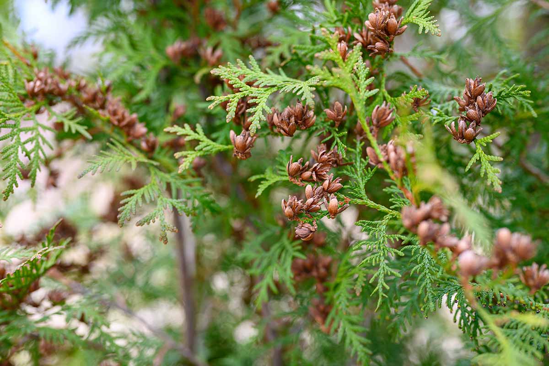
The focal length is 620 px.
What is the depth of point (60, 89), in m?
0.33
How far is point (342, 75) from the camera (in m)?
0.27
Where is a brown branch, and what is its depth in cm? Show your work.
Location: (186, 275)
Edge pixels: (178, 190), (193, 353)
Apparent span = sqrt((193 - 178)**2 + (353 - 190)**2) = 164 px
True span ~ 11.4 cm
Distance from the camera = focal length * true span / apparent span = 620 * 11.4 / 164 = 43.1 cm
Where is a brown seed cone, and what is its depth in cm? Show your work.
Location: (464, 131)
Edge pixels: (444, 126), (480, 132)
Apparent span = sqrt((480 - 444)**2 + (132 - 126)**2) = 36 px
True span ~ 1.6 cm
Distance from the camera = focal length * true span / apparent span = 620 * 1.6 / 36 = 27.6 cm
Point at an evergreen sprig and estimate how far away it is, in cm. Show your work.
Location: (258, 88)
Edge pixels: (207, 98), (314, 88)
Apparent span = sqrt((314 - 207)**2 + (98 - 88)**2) = 107 px
True span ~ 4.7 cm
Distance from the camera = focal length * true span / apparent span = 620 * 4.7 / 107 = 27.2 cm
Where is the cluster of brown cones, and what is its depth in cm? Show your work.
Location: (88, 99)
Edge pixels: (34, 76), (157, 140)
Apparent span = sqrt((157 - 34)**2 + (140 - 76)**2) = 139 px
True span ~ 7.3 cm
Distance from the camera = focal length * true span / apparent span = 620 * 7.3 / 139 = 32.6 cm
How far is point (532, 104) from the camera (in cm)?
36.3
